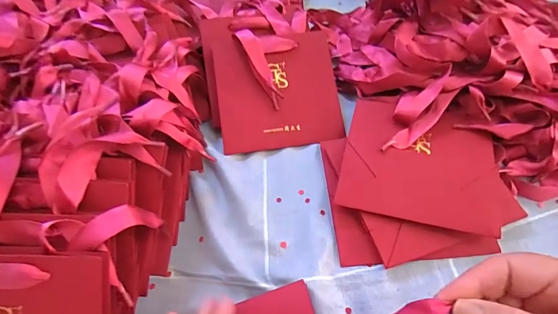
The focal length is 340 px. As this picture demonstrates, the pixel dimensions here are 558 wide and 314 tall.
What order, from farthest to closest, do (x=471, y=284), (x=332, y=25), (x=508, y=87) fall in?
(x=332, y=25)
(x=508, y=87)
(x=471, y=284)

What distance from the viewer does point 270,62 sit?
1.336 feet

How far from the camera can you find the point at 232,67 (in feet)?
1.325

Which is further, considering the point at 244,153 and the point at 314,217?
the point at 244,153

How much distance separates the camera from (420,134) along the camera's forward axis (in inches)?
13.84

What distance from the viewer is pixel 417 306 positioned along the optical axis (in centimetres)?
19.3

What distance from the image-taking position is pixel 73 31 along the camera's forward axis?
395 millimetres

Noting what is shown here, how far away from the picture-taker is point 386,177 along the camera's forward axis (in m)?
0.322

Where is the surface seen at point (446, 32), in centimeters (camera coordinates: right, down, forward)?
(19.7, -14.7, 40.4)

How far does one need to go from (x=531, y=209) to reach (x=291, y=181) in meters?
0.231

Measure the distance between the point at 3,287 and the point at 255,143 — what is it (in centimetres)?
24.6

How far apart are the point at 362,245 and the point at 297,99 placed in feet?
0.596

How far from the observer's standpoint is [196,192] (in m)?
0.347

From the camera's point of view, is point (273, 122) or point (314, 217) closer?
point (314, 217)

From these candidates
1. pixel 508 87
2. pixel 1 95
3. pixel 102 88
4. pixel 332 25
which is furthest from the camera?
pixel 332 25

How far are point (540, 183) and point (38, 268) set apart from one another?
1.441 feet

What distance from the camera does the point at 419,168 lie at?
323 mm

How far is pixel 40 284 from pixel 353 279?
0.765ft

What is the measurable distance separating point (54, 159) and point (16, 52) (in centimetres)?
22.8

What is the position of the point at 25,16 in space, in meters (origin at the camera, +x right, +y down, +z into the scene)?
(-0.304, -0.168, 0.410)

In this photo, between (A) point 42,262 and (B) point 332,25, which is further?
(B) point 332,25

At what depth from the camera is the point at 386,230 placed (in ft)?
0.998

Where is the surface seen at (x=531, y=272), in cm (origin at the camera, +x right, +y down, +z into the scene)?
(13.3, 6.1, 18.0)
